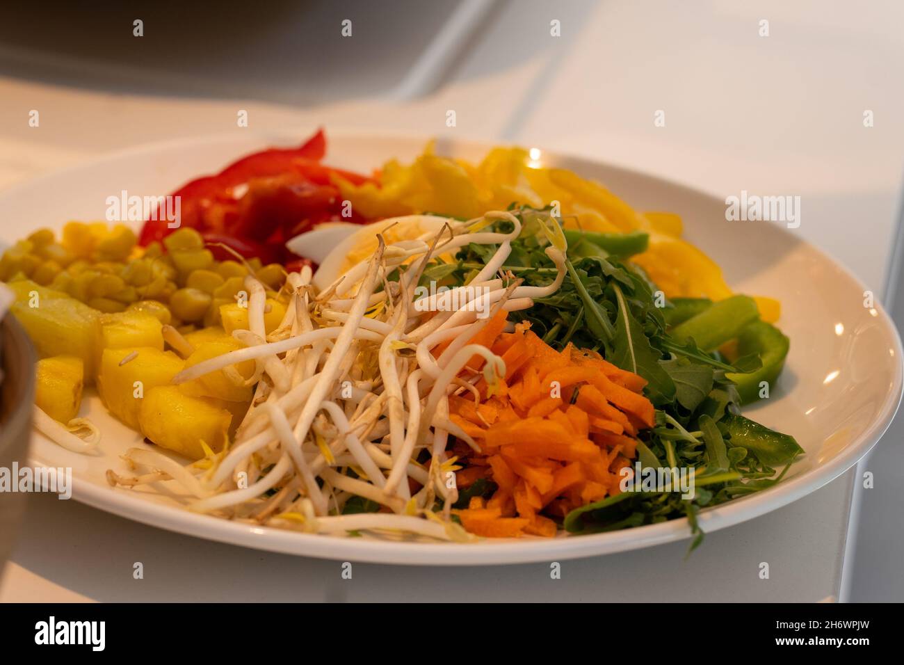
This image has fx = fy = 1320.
Question: how long the pineapple chunk seen at (56, 323) in real life
(Unit: mm)
Answer: 35 mm

Question: Which object has the greater depth, the orange shredded carrot pile seen at (545, 433) or the pineapple chunk seen at (56, 323)?
Answer: the pineapple chunk

Question: Would you say the orange shredded carrot pile seen at (545, 433) is wider than 35 mm?
Answer: yes

Question: What would you say the width of the bean sprout pile seen at (357, 393) is in mm?
Answer: 96 mm

